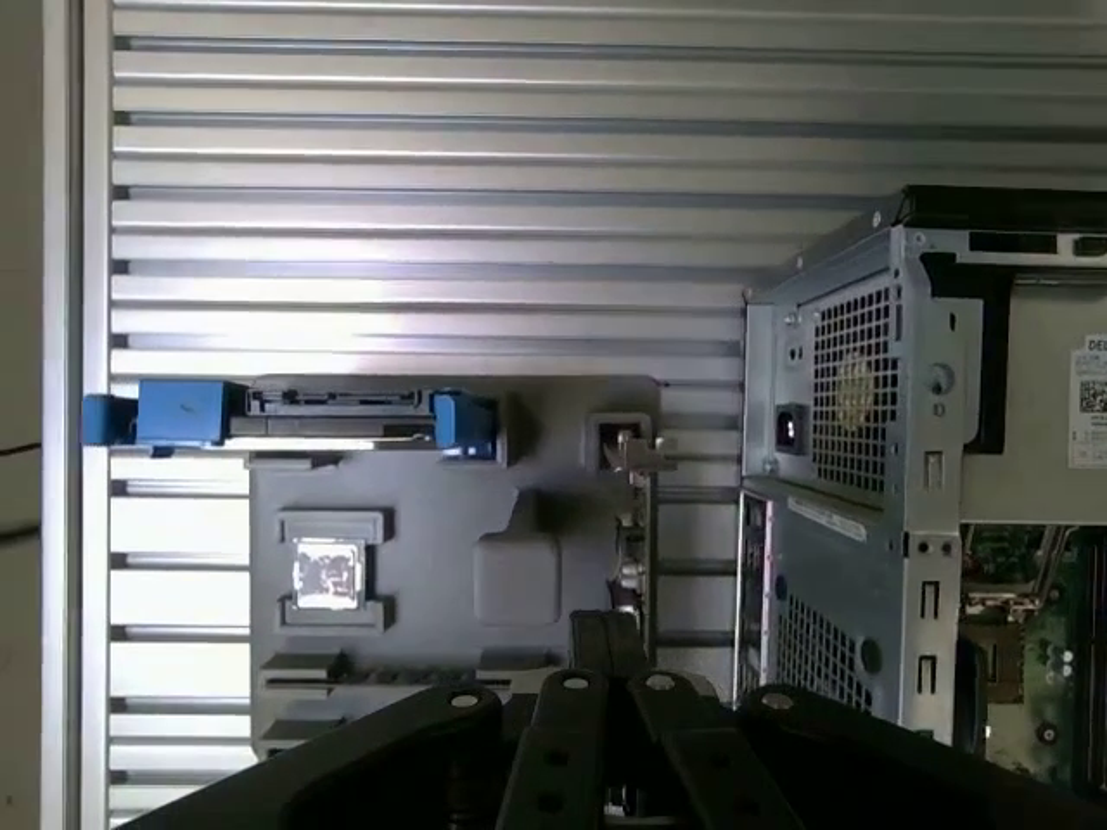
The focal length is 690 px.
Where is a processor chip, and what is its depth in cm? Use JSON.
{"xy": [329, 571], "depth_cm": 34.7}
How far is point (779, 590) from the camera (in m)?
0.299
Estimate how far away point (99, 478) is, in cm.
36.5
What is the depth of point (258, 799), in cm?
8.0
